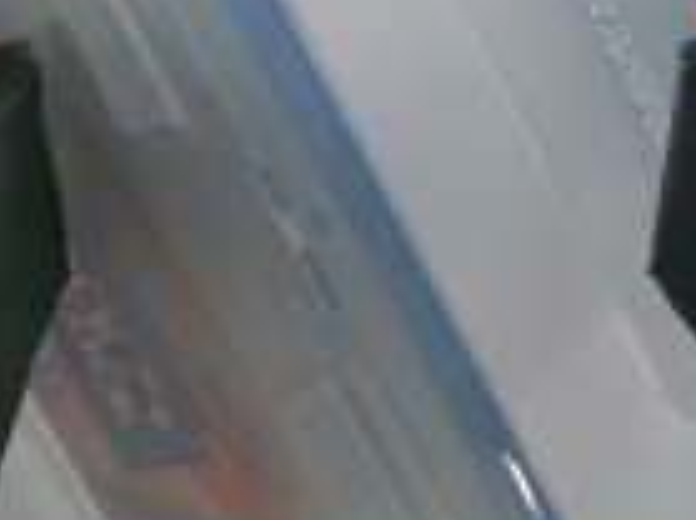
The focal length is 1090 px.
In the actual world, the spot at pixel <613, 182> is how far from the spot at pixel <638, 7> (centimetres)? Round it. Say it as you would aloud.
Two centimetres
In the actual world, the spot at pixel <187, 502> is how far from the spot at pixel <262, 12> (centimetres)? Round it. Say it as you would aloud.
Six centimetres
In the actual world, the spot at pixel <493, 92> is how far from the spot at pixel <322, 202> (centimetres)? Round it. Say it as you would aloud.
Two centimetres
From where this photo was taken, how far away is the spot at pixel <187, 502> (centimetres)? Round it. Say it as you would aloud.
Eleven centimetres
distance camera the spot at pixel <638, 7>
I need it in centimetres. Round it. Say it as you would aloud.
Eleven centimetres
What's the camera depth reading for the spot at pixel <262, 12> (centimetres)? Round it. Say it as you would aloud.
Seven centimetres
How much distance separates the camera from the spot at pixel <322, 202> (centimetres)? Round it. Say it as you would aloud.
Seven centimetres
Work out how far the spot at pixel <493, 92> is from the camera's viewpoint. I need it in centimetres. Round it. Say it as you would aloud.
Nine centimetres
